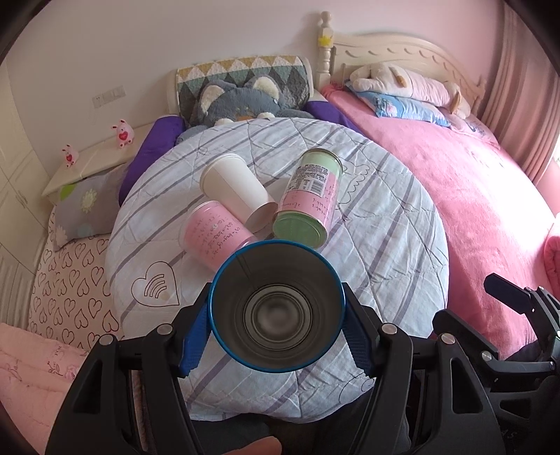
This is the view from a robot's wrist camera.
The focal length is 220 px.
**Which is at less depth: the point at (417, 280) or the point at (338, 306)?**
The point at (338, 306).

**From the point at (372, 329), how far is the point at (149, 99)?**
1.449 m.

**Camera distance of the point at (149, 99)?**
0.959 m.

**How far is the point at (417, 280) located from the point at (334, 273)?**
0.198 m.

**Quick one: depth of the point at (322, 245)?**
0.264 m.

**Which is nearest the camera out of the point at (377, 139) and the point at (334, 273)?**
The point at (334, 273).

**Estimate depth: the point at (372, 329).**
0.074 m.

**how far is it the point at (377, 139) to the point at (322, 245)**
0.699 m.

